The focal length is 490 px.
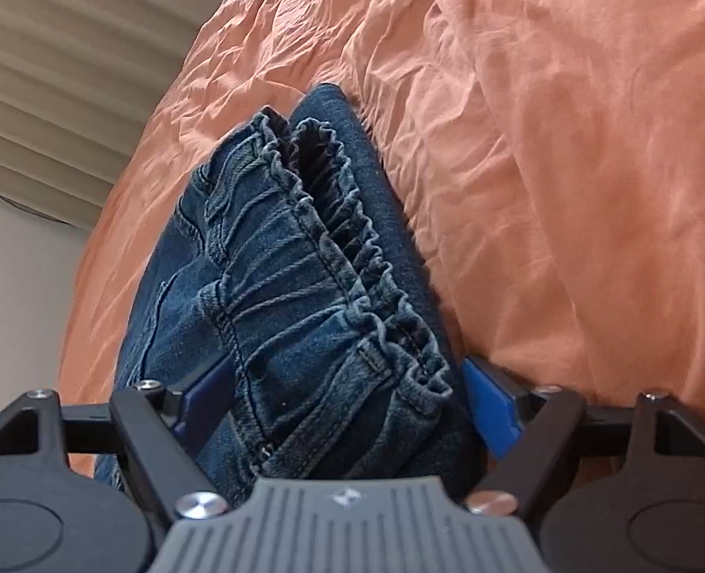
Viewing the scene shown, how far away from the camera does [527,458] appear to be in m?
0.069

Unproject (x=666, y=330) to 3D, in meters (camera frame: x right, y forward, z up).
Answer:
(0.069, 0.092, -0.011)

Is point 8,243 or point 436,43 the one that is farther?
point 8,243

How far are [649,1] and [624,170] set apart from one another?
0.054 meters

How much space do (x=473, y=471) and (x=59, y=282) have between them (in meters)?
1.811

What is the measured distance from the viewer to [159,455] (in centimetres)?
6.9

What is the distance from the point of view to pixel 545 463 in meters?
0.068

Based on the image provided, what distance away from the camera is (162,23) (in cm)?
128.4

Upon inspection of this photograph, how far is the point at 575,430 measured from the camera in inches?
3.07

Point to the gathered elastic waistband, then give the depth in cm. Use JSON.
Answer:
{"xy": [315, 250], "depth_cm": 16.1}

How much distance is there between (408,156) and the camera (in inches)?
7.20

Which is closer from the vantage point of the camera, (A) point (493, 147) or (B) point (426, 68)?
(A) point (493, 147)

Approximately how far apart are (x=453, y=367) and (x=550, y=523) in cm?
8.0

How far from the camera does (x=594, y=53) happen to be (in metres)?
0.118

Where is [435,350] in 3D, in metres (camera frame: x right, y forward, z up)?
(0.023, 0.135, -0.018)

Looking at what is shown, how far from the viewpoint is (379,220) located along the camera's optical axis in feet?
0.540

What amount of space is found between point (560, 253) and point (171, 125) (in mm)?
692

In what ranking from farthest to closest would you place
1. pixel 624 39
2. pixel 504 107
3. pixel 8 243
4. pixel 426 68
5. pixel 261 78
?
pixel 8 243
pixel 261 78
pixel 426 68
pixel 504 107
pixel 624 39
